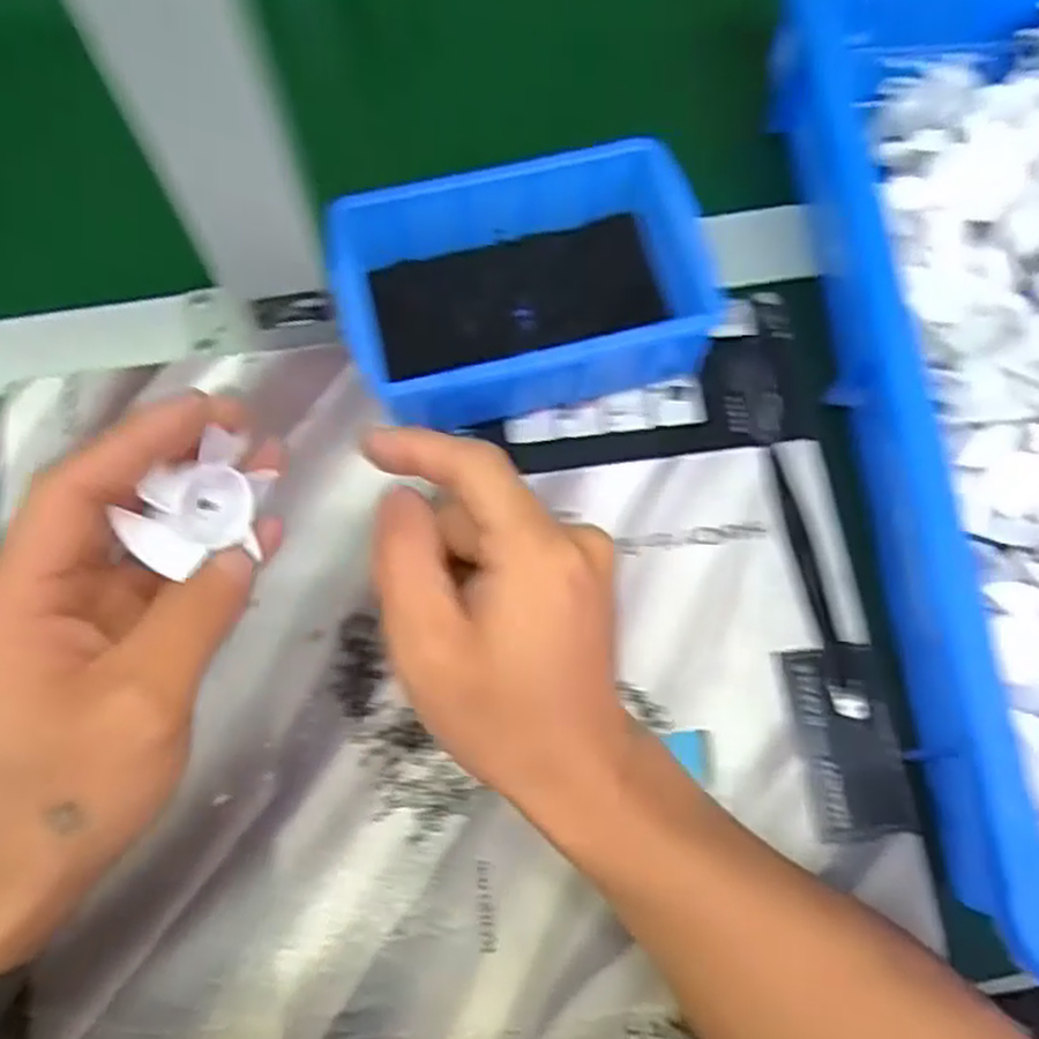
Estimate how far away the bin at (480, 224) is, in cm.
37.7
